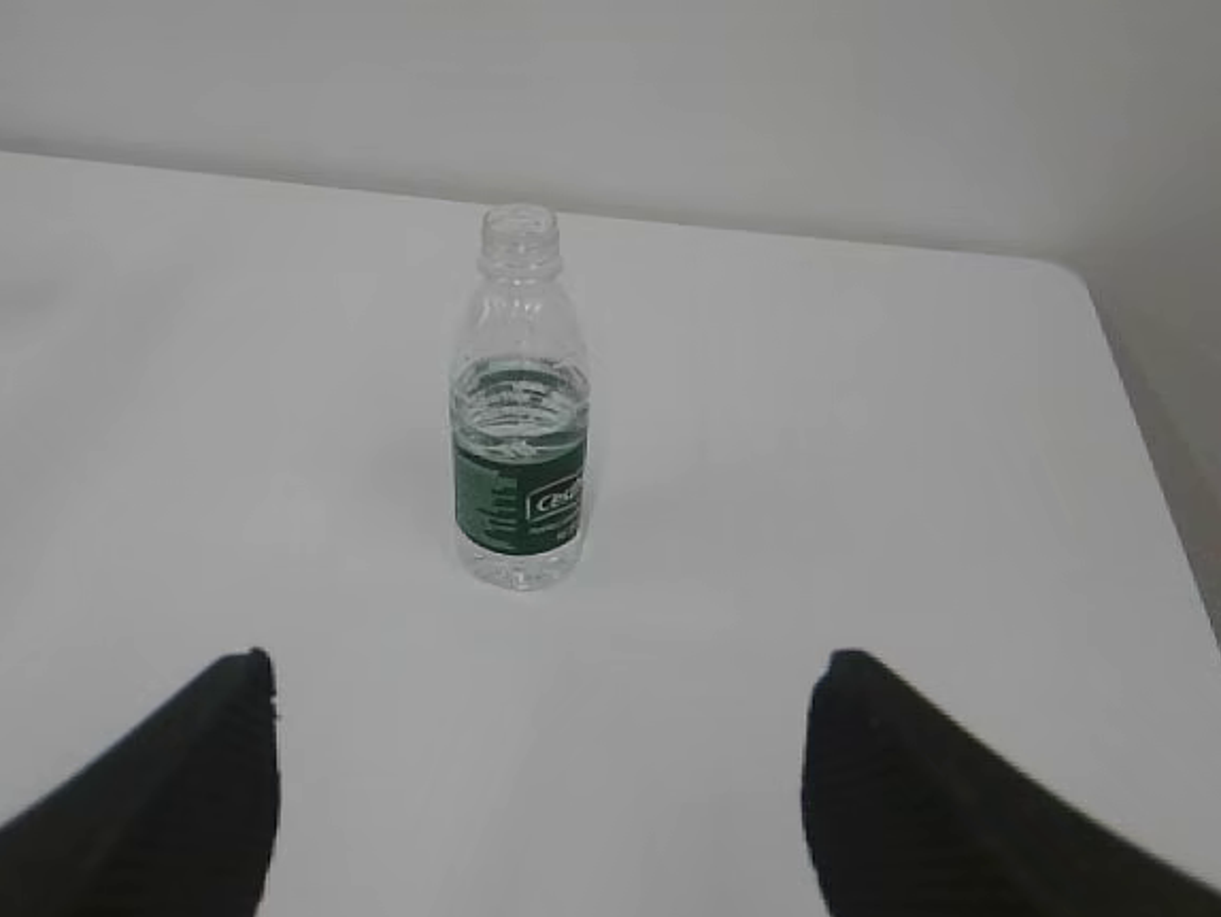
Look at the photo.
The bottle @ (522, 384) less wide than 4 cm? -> No.
